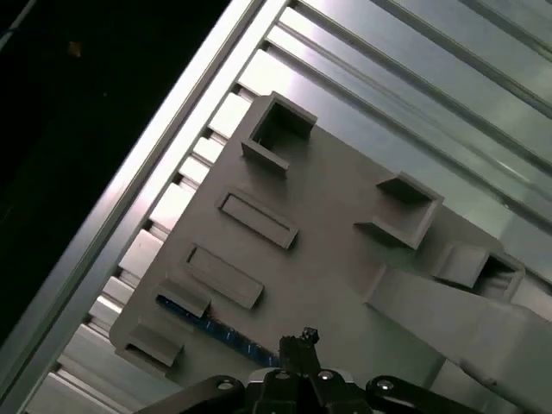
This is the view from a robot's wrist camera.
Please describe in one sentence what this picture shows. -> A robot gripper at the lower edge of the view is positioned over a grey moulded fixture holding a thin, dark blue strip, which rests on a grooved metal surface.
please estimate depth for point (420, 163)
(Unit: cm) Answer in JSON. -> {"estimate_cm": 25.7}
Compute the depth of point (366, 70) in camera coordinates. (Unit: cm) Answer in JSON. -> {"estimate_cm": 25.9}
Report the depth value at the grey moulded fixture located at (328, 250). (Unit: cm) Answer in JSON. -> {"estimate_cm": 24.4}
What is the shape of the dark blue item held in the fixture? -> A long, thin, straight strip
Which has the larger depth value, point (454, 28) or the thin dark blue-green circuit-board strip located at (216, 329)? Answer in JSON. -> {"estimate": "point (454, 28)"}
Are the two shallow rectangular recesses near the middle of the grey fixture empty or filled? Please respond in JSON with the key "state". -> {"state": "empty"}
